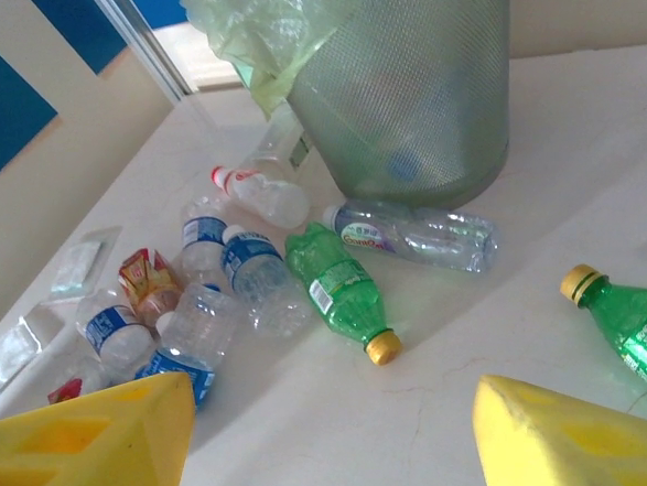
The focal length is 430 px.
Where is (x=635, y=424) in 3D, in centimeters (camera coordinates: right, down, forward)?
(5.1, 3.0, 6.9)

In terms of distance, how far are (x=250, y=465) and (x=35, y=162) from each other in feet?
2.145

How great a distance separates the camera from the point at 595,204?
410 millimetres

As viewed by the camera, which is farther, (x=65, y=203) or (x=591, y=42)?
(x=65, y=203)

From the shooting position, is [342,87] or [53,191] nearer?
[342,87]

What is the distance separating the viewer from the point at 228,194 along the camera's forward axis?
0.595 meters

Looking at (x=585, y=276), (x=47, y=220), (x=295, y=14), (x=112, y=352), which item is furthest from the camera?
(x=47, y=220)

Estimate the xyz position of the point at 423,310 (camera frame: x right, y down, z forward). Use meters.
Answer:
(0.095, 0.064, 0.411)

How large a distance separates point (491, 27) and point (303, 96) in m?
0.162

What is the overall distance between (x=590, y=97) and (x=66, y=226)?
85.2 centimetres

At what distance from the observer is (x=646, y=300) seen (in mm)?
290

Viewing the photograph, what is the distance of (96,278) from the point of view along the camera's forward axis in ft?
2.099

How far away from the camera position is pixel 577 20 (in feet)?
1.796

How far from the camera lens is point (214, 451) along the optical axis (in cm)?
40.4

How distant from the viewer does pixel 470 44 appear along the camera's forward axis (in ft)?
1.102

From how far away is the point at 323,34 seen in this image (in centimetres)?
30.3

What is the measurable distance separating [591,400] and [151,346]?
42.8 cm

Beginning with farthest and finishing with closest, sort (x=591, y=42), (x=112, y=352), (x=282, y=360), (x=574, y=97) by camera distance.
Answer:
(x=591, y=42), (x=574, y=97), (x=112, y=352), (x=282, y=360)

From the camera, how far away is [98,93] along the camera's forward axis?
2.699 feet

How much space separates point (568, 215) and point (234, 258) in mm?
337

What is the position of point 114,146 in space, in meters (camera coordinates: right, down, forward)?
(-0.417, -0.193, 0.859)

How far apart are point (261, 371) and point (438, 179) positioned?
0.860 ft

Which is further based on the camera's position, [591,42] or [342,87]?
[591,42]
